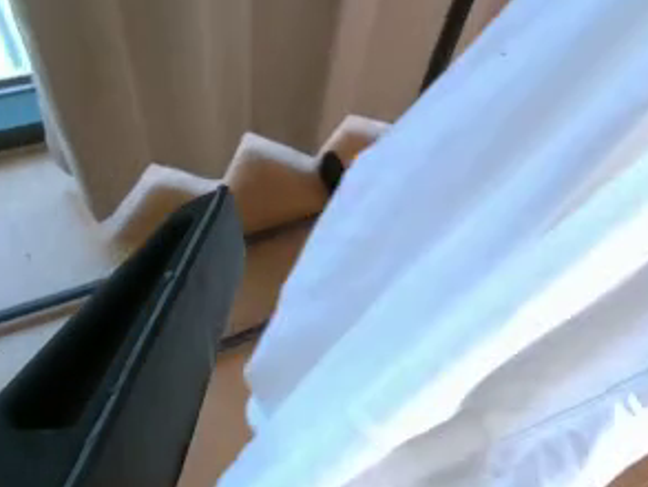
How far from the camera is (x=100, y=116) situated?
3.578 ft

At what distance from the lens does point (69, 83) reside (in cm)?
99.6

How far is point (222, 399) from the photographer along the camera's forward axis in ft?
4.125

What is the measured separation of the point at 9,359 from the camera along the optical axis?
124.6 cm

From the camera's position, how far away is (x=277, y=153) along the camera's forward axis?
1.448m

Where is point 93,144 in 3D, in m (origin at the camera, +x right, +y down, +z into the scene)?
(-0.321, -0.141, 1.118)

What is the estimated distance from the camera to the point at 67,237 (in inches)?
52.22

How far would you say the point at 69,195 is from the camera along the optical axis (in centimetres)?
135.3

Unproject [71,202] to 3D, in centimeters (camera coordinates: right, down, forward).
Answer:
(-42.3, -7.1, 135.1)

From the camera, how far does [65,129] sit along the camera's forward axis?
1.047 m

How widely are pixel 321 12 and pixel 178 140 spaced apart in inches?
12.98

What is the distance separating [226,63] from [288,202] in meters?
0.366

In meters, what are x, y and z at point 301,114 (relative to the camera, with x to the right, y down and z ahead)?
(-0.033, -0.230, 1.321)

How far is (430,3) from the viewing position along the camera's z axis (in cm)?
116.0
